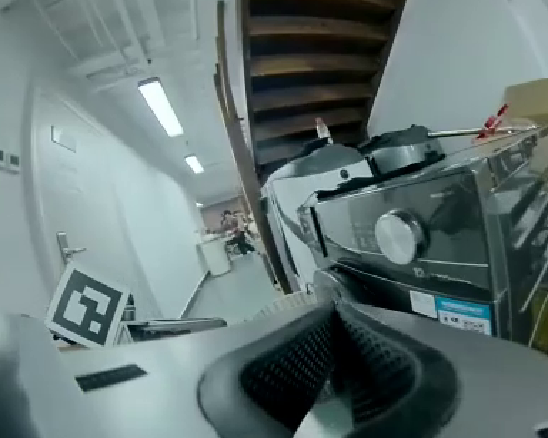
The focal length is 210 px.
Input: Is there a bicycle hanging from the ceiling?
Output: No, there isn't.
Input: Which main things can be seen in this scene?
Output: Door, ceiling lights, staircase, appliance, black-and-white marker, gripper fingers
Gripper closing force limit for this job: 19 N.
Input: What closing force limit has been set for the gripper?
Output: 19 N
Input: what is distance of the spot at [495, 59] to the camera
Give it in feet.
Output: 2.3 feet
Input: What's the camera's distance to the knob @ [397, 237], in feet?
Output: 0.7 feet
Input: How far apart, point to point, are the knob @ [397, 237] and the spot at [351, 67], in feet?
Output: 6.3 feet
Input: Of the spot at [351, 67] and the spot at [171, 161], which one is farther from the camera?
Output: the spot at [171, 161]
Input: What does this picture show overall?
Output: A wide-angle view from a gripper shows a white indoor corridor with a door on the left, a wooden staircase overhead and a dark appliance with a round dial on the right.
